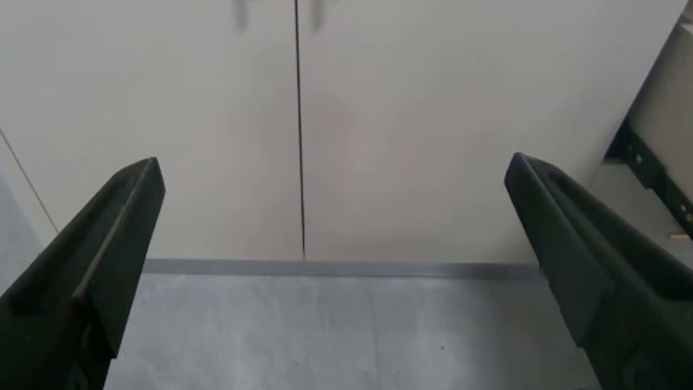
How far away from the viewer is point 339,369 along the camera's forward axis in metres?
0.736

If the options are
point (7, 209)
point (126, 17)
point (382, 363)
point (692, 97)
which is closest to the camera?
point (126, 17)

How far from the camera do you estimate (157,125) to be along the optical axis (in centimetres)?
56.0

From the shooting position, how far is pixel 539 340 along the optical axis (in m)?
0.800

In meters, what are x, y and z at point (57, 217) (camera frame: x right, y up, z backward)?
(-0.431, -0.034, -0.656)

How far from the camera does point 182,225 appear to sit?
68.2cm

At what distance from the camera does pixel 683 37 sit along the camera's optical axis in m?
0.535

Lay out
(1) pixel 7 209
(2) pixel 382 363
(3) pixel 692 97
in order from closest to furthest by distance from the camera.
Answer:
1. (3) pixel 692 97
2. (1) pixel 7 209
3. (2) pixel 382 363

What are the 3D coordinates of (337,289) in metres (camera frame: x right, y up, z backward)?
(-0.019, -0.168, -0.841)

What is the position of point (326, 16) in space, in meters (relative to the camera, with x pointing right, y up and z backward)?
(-0.023, 0.187, -0.485)

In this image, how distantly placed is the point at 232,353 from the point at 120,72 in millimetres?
464

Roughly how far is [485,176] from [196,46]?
16.06 inches

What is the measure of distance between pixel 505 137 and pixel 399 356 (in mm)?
381

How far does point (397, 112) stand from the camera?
0.574 meters

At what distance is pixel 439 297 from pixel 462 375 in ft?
0.465

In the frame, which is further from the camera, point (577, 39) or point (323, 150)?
point (323, 150)

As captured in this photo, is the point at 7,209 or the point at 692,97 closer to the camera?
the point at 692,97

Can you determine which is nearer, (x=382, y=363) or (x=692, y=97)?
(x=692, y=97)

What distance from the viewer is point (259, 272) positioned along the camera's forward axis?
2.776 ft

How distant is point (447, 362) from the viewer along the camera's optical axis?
75.8 cm

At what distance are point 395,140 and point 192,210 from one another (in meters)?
0.306

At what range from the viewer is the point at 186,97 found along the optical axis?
537 millimetres

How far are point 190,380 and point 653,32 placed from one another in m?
0.751
